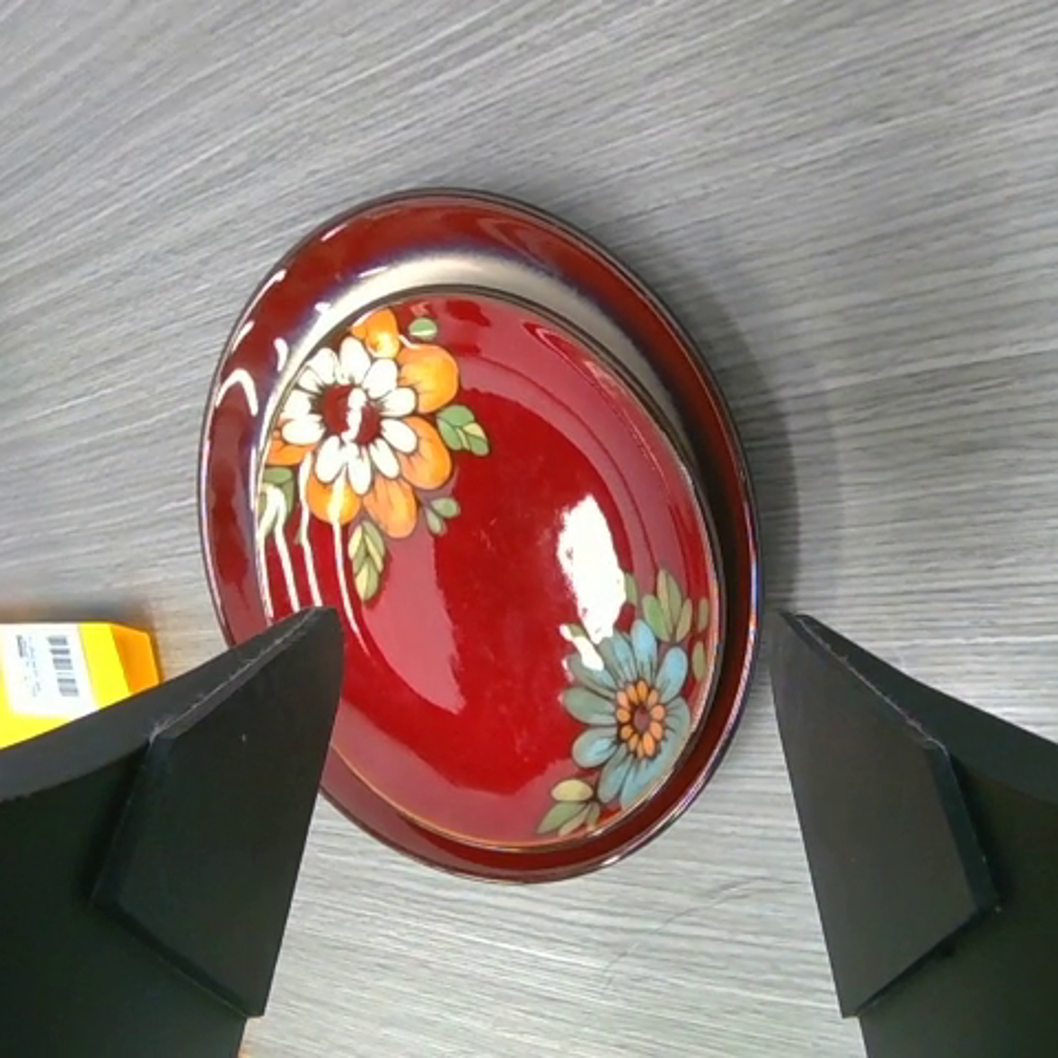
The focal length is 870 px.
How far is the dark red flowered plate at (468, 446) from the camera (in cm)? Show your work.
Actual span ~ 19.3 cm
Edges: (302, 243), (667, 820)
Span in the image = sqrt((667 - 302)**2 + (820 - 243)**2) = 683 px
Distance from the camera = focal length * actual span / span in the image = 870 * 19.3 / 683 = 24.6 cm
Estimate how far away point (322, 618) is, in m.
0.141
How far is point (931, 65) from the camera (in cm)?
18.5
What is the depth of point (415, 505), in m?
0.253
